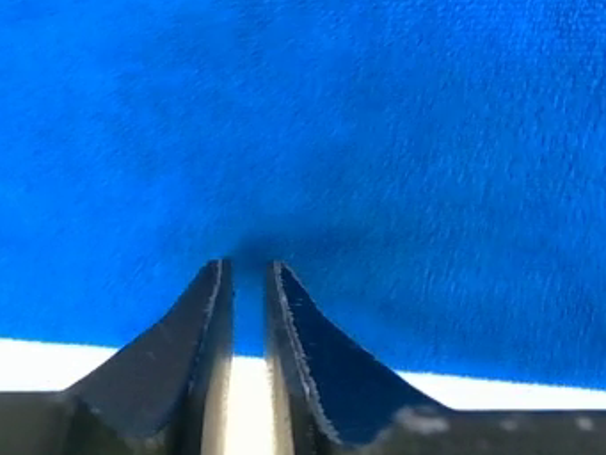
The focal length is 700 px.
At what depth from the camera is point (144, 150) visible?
14.3 centimetres

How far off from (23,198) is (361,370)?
0.320 feet

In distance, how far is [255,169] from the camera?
143 mm

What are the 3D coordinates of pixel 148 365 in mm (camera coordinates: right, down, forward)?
(-20, 18, 91)

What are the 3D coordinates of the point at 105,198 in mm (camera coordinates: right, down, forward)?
(-43, -6, 151)

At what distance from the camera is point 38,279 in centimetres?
16.5

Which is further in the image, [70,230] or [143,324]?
[70,230]

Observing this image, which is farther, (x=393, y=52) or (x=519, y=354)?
(x=519, y=354)

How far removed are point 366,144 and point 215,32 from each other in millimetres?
36

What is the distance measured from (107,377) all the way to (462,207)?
81mm

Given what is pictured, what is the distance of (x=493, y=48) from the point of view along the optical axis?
12.2 cm

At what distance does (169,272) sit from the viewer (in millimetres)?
159

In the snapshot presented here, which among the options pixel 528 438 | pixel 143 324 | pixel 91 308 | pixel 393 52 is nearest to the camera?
pixel 528 438

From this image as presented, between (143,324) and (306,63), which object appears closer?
(143,324)

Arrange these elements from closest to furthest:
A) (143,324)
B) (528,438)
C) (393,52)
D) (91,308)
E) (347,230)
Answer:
(528,438) < (143,324) < (393,52) < (347,230) < (91,308)

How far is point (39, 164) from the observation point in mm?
148

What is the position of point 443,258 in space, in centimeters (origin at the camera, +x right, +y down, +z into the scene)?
(2.9, 0.6, 14.7)

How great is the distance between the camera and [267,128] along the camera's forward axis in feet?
0.451

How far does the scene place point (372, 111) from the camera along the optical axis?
13.3 centimetres

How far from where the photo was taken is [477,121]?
13.0 centimetres

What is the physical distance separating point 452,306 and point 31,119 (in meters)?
0.097

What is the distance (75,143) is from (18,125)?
0.51 inches

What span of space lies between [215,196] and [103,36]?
40 millimetres
